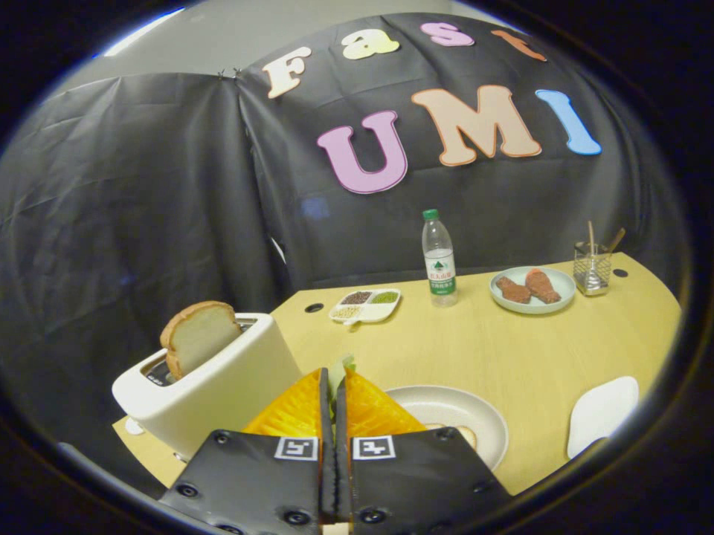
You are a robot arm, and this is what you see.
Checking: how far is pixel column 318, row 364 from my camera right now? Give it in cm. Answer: 41.3 cm
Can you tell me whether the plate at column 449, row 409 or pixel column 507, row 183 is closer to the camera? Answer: The plate at column 449, row 409
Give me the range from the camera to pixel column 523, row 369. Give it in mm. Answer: 273 mm
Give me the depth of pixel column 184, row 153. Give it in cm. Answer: 69.5 cm
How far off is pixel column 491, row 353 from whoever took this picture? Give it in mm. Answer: 339 mm
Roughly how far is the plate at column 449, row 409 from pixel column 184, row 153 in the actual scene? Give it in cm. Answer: 117.9 cm
